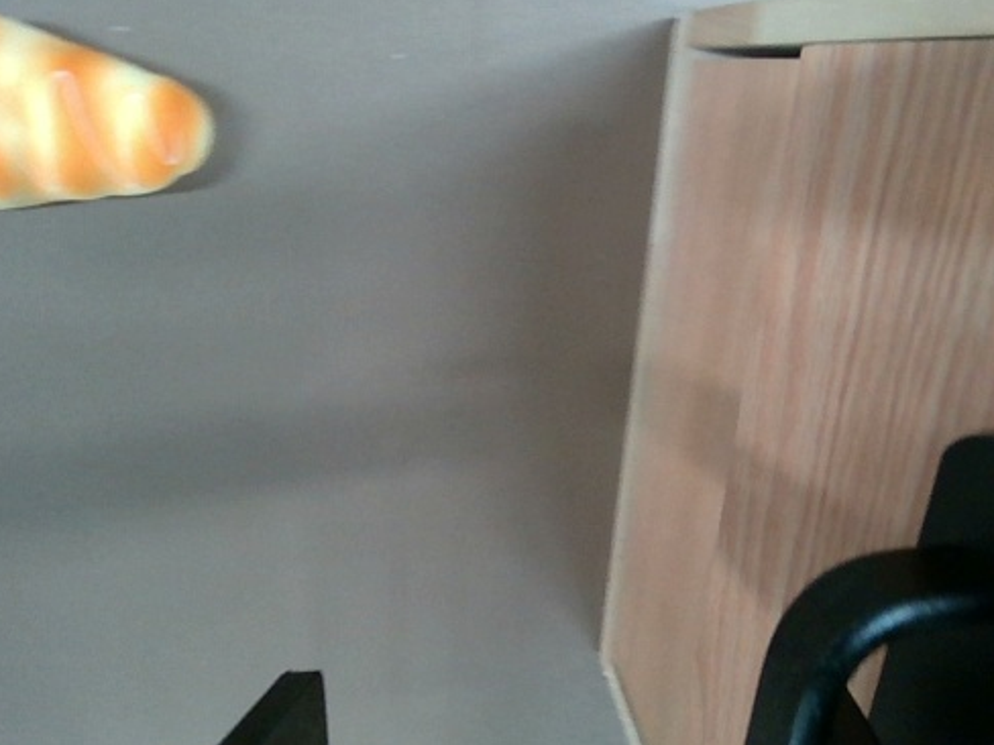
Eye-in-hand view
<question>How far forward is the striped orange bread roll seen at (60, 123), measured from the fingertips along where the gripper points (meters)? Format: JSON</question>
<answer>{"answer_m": 0.120}</answer>
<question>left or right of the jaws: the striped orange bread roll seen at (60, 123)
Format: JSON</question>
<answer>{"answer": "left"}</answer>
